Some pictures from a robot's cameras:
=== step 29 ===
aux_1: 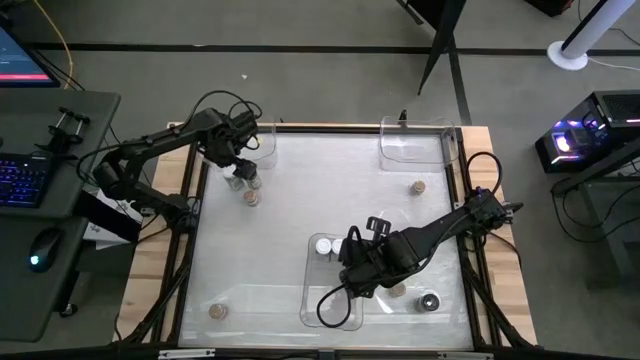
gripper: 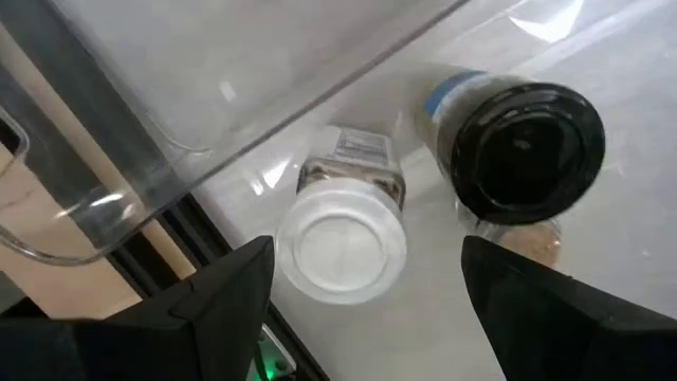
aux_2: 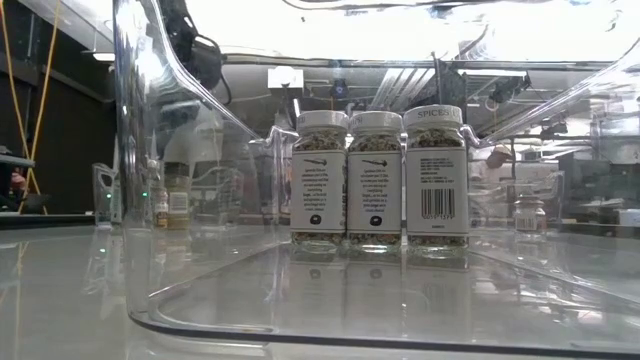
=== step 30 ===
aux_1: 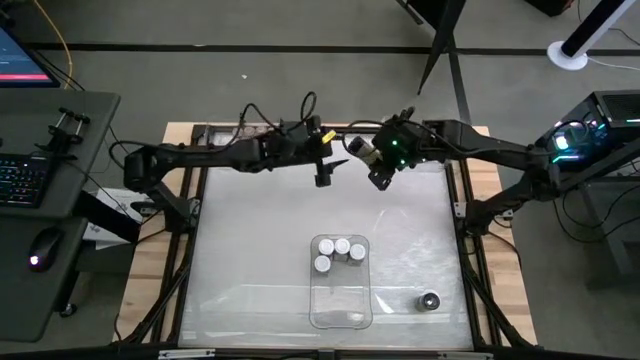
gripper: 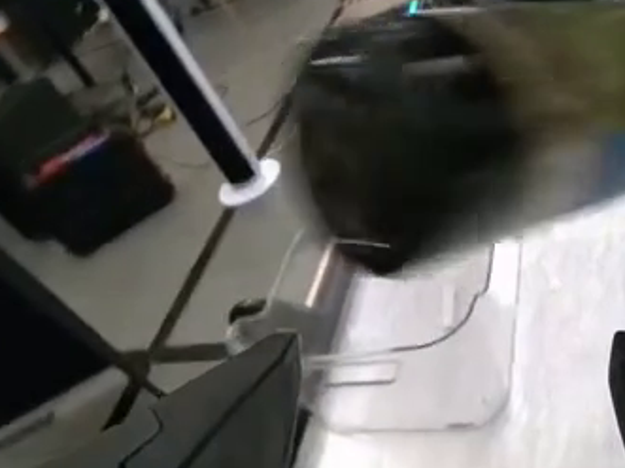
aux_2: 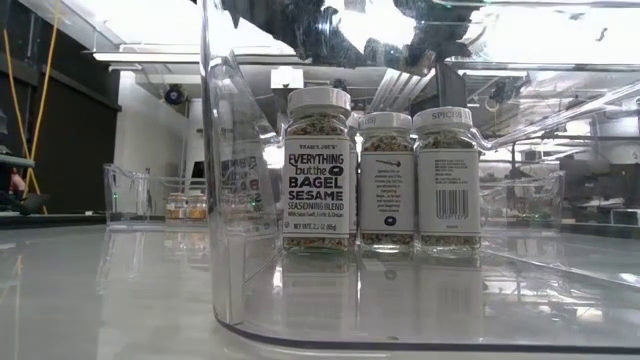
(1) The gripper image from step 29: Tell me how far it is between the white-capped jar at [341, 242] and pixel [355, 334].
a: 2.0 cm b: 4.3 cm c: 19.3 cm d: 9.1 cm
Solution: c
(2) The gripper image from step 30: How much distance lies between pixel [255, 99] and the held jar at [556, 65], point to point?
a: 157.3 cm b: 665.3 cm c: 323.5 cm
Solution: c
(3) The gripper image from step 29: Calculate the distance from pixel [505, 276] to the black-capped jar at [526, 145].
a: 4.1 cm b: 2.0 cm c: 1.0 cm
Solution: a
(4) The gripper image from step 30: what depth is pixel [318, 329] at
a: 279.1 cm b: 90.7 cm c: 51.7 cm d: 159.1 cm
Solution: c
